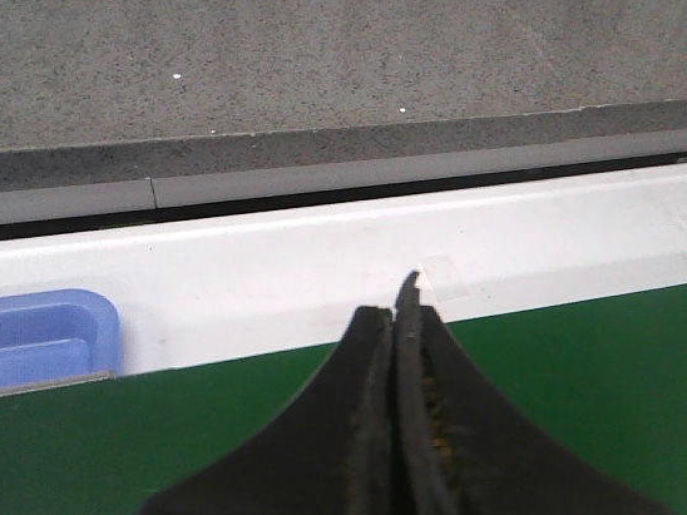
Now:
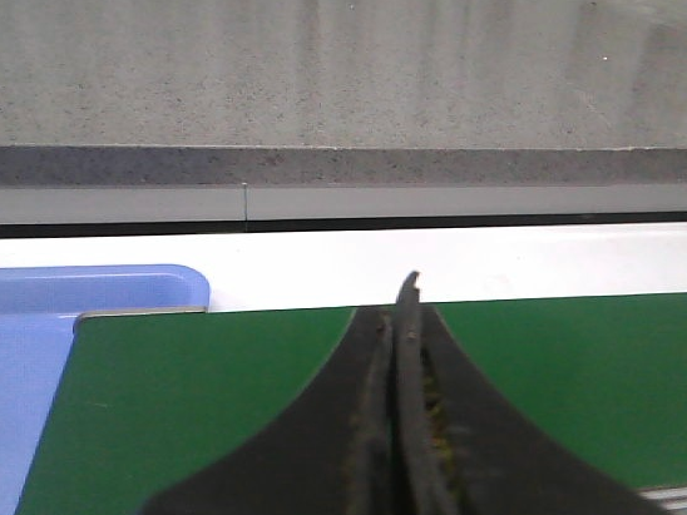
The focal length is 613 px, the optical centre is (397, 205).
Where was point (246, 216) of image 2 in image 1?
[154, 205]
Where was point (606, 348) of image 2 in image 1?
[556, 375]
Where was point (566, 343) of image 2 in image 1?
[515, 373]
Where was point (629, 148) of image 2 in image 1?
[580, 108]
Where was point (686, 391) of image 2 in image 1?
[636, 420]
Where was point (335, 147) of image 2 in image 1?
[252, 132]
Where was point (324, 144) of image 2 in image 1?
[239, 130]
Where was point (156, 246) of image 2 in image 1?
[52, 253]
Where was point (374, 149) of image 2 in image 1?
[298, 132]
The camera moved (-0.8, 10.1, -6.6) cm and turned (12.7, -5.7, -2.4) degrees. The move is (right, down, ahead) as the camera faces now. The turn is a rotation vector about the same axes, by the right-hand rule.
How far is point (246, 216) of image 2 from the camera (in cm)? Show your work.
Match in image 1: (154, 205)
Lens distortion: small
Without the rotation = (154, 205) rotated by (-12.7, 5.7, 2.4) degrees = (215, 332)
Disparity in y = 332 − 216 = 116 px
Pixels from centre = 332 − 205 = 127 px
Depth = (focal length × move down − pixels from centre × move ahead) ÷ disparity = (613 × 10.1 − 127 × (-6.6)) ÷ 116 = (6191.3 − (-838.2)) ÷ 116 = 7029.5 ÷ 116 = 60.6 cm
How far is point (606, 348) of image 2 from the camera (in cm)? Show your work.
Match in image 1: (556, 375)
Lens distortion: small
Without the rotation = (556, 375) rotated by (-12.7, 5.7, 2.4) degrees = (631, 552)
Disparity in y = 552 − 348 = 204 px
Pixels from centre = 552 − 205 = 347 px
Depth = (focal length × move down − pixels from centre × move ahead) ÷ disparity = (613 × 10.1 − 347 × (-6.6)) ÷ 204 = (6191.3 − (-2290.2)) ÷ 204 = 8481.5 ÷ 204 = 41.6 cm
